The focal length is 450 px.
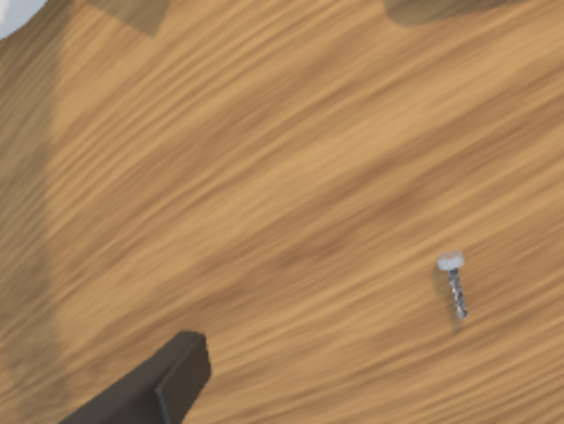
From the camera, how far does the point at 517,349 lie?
0.230m

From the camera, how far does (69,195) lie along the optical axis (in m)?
0.313

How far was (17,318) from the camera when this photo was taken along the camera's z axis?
1.235 ft

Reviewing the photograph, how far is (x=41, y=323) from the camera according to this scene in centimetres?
36.3

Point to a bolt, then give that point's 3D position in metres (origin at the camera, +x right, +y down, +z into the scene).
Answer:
[453, 275], at (0.090, 0.035, 0.223)

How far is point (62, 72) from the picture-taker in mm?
293

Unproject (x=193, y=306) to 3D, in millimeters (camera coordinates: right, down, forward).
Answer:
(-61, 63, 295)

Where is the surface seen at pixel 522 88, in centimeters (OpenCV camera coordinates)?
(12.1, -6.3, 19.8)

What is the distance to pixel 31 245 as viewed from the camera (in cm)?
34.2

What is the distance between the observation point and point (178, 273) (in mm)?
292

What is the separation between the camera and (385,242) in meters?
0.241
